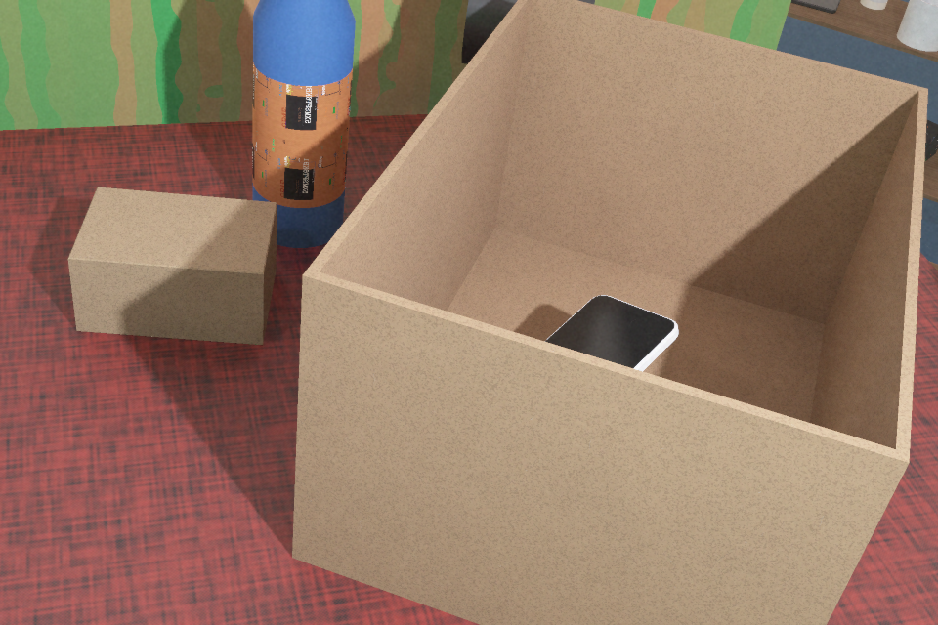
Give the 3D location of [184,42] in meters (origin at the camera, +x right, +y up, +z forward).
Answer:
(-0.267, 0.254, 1.102)

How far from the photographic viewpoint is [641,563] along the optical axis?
626mm

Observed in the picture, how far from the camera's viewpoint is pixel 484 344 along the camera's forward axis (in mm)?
573

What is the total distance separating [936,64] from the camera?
11.618ft

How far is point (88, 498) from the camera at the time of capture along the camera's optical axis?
0.740 metres

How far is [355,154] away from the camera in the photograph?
1.089m

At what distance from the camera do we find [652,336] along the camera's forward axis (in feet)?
2.601

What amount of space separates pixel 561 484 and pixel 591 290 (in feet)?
1.227

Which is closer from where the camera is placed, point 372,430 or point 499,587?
point 372,430

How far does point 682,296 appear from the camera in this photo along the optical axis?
3.196 feet

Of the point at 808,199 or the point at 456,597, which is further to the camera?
the point at 808,199

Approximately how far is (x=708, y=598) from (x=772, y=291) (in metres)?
0.400

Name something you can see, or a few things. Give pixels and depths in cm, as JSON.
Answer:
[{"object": "box", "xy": [174, 266], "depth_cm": 82.3}]

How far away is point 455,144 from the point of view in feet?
2.585

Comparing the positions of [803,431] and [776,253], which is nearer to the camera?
[803,431]

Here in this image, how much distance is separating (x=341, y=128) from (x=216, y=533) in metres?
0.343

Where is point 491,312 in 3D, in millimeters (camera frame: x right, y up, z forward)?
(18, 0, 928)

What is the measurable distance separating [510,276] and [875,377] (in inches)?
14.84
